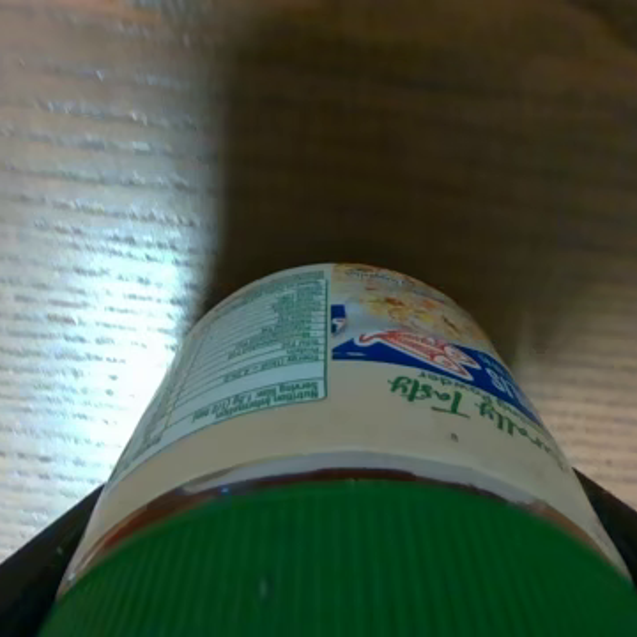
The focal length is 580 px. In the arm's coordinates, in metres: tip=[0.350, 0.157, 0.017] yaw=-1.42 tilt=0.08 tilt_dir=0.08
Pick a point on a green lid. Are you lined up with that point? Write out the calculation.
Green lid: at (356, 558)
Going straight down, the gripper lands at: (325, 436)
Offset right in the image ≈ 0.004 m
Offset up in the image ≈ 0.030 m, ignoring height (the point only appears below the landing spot because of the viewpoint)
Image right, in the arm's axes = (cos(yaw), sin(yaw)) = (cos(-1.42), sin(-1.42)) = (0.150, -0.989)
Image up, in the arm's axes = (-sin(yaw), cos(yaw)) = (0.989, 0.150)
Move = offset right × image right + offset up × image up = 0.004 × (0.150, -0.989) + 0.030 × (0.989, 0.150) = (0.030, 0.001) m
Target = tip + move = (0.350, 0.157) + (0.030, 0.001) = (0.380, 0.158) m
Distance to move = √(0.030² + 0.001²) = 0.030 m
Lined up (within 0.02 m)? 0.030 ≥ 0.02, so no
